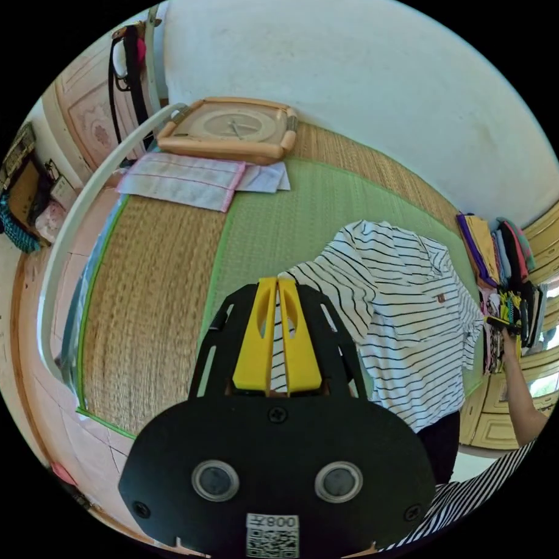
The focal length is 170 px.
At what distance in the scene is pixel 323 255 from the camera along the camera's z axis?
34.2 centimetres

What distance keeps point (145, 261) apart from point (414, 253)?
678 mm

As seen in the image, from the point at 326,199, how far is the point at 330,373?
1.388 ft

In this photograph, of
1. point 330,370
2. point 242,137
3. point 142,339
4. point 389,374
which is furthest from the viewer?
point 242,137

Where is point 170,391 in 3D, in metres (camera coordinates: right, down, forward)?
(-0.187, 0.191, 0.222)

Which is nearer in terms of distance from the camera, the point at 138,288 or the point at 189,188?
the point at 138,288

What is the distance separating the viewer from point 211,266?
0.985 feet

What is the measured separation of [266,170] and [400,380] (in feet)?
1.955

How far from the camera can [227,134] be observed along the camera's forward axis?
0.373 metres

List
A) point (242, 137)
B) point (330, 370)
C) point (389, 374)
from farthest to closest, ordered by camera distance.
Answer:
point (242, 137), point (389, 374), point (330, 370)

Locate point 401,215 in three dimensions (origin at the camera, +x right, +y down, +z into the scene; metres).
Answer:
(0.395, -0.211, 0.455)

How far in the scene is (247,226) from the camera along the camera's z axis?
1.096 ft

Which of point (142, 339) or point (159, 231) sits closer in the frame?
point (142, 339)

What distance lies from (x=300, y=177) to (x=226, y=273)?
0.313 m

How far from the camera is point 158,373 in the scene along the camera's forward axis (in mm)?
227

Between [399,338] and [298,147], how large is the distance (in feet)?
1.961

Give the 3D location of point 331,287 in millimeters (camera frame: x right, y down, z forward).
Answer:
(96, 14, 308)

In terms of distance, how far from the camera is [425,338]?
344 mm

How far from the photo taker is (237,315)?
88 mm

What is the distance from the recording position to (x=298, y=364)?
2.63 inches

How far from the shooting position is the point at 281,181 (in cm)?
37.8

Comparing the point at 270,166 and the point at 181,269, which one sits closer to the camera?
the point at 181,269

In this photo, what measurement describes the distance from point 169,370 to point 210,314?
0.413ft
